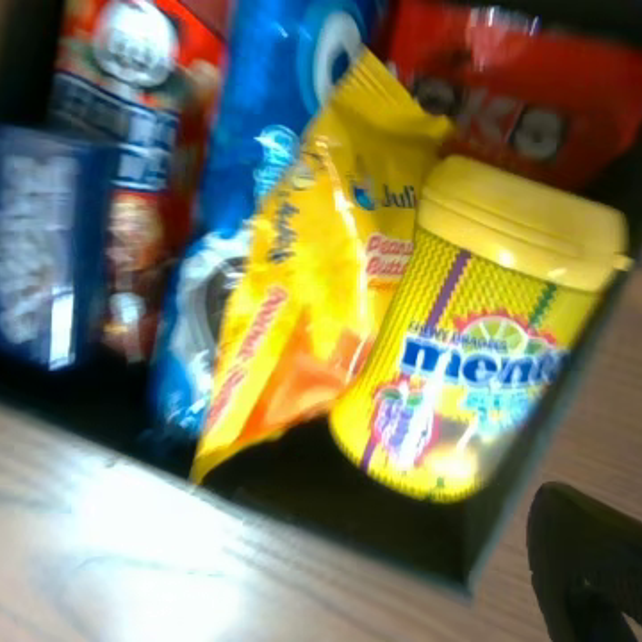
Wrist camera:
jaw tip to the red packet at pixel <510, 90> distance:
0.162 m
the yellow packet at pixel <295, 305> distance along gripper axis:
0.077 m
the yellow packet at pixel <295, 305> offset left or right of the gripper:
right 0.016 m
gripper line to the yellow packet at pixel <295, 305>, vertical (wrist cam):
up 0.007 m
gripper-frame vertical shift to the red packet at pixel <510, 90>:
up 0.061 m
